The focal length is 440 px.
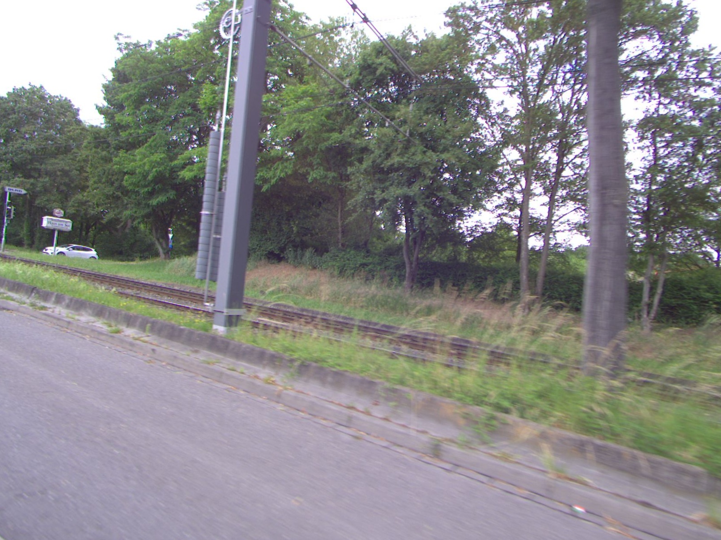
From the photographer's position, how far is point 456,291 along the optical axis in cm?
1939

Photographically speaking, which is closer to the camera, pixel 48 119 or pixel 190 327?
pixel 190 327

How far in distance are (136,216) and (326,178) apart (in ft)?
44.7

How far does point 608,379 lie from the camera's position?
4472 mm

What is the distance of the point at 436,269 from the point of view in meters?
20.1

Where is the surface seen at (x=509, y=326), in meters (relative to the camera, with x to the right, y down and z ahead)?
(5.08, 1.86, 14.85)

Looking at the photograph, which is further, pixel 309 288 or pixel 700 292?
pixel 309 288

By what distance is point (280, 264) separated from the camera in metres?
25.8

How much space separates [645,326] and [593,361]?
1229cm

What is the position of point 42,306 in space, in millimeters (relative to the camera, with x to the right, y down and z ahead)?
(-6103, 689, 8857)

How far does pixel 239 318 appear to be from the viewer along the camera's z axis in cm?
798

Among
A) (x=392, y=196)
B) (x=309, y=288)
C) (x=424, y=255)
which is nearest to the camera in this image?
(x=392, y=196)

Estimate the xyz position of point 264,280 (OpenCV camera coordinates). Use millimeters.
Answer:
(-4358, 469, 20494)

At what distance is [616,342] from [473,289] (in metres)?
14.5

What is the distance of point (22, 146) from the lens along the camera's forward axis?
39.6 m

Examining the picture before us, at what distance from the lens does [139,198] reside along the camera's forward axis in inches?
1134

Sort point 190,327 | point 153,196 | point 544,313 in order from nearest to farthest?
1. point 190,327
2. point 544,313
3. point 153,196

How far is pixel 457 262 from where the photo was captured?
774 inches

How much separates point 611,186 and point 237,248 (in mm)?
5791

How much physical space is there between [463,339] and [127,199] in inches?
936

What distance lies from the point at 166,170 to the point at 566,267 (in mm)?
21221

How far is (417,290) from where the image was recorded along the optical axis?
19.9 meters

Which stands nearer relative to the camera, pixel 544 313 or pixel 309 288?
pixel 544 313
